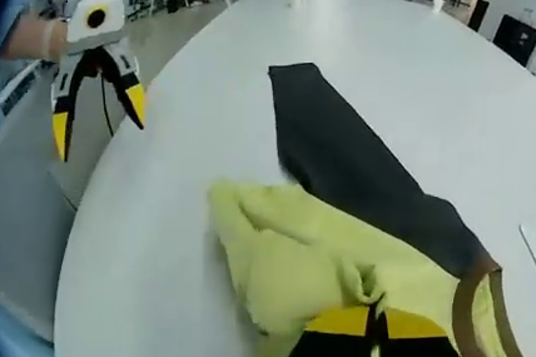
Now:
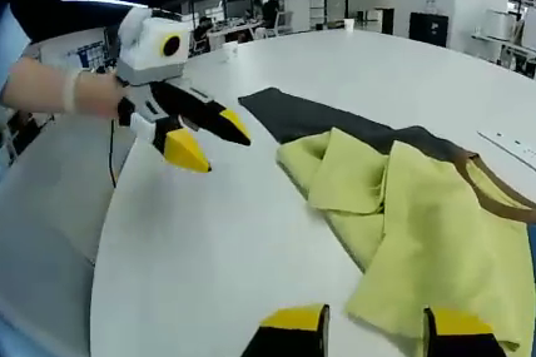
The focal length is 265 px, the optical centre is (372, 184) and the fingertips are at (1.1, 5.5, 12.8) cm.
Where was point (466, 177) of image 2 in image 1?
[464, 306]
